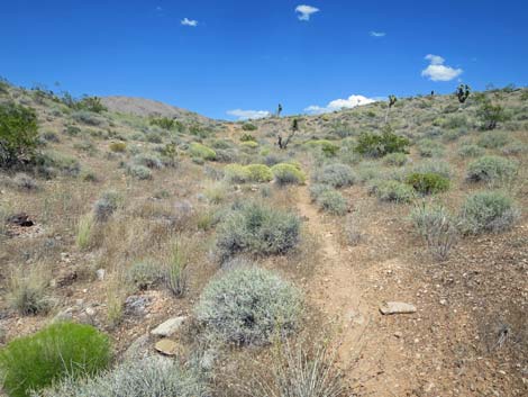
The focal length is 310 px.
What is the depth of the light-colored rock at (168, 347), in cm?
345.7
